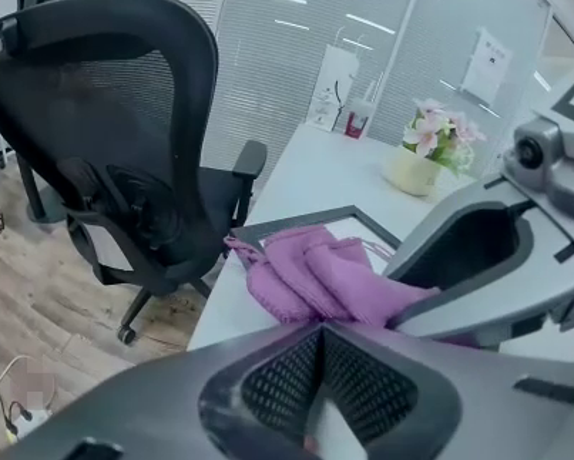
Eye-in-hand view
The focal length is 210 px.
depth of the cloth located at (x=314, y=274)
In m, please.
0.105
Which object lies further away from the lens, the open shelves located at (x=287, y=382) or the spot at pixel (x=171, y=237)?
Open shelves not visible
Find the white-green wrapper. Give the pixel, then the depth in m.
No white-green wrapper in this image
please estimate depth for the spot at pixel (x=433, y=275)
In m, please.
0.120
